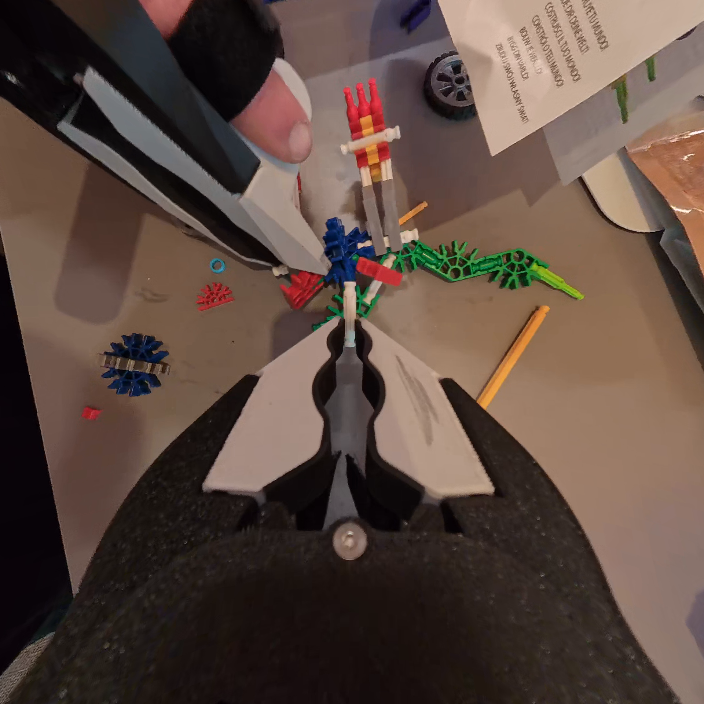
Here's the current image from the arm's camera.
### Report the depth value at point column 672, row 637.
6.1 inches

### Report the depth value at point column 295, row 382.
3.7 inches

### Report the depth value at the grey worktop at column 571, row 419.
6.8 inches

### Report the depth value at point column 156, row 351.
7.3 inches

